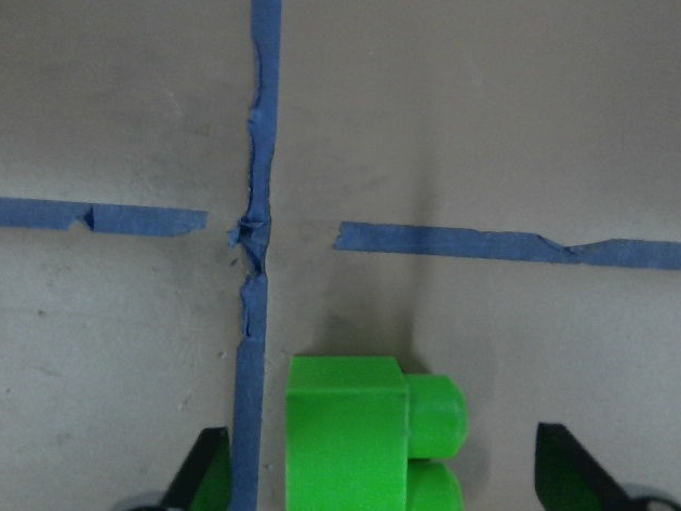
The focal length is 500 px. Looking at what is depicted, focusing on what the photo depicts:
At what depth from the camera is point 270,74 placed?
0.171 meters

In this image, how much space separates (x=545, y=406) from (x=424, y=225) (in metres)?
0.083

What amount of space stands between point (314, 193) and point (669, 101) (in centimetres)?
12.9

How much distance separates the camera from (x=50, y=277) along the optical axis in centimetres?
17.8

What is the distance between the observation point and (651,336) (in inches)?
7.32

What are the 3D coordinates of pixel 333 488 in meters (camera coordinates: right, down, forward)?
(-0.002, 0.071, 0.154)

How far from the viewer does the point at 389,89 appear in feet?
0.566

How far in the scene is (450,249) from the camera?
0.180m

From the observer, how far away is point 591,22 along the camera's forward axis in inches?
6.74

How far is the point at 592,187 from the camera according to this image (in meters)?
0.178

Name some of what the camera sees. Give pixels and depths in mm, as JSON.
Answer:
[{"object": "green brick", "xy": [356, 433], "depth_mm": 152}]

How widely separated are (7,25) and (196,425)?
0.501ft

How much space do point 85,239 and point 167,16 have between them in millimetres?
81

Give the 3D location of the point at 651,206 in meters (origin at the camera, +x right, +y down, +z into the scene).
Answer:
(0.112, -0.018, 0.180)

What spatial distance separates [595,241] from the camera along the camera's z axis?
7.13 inches
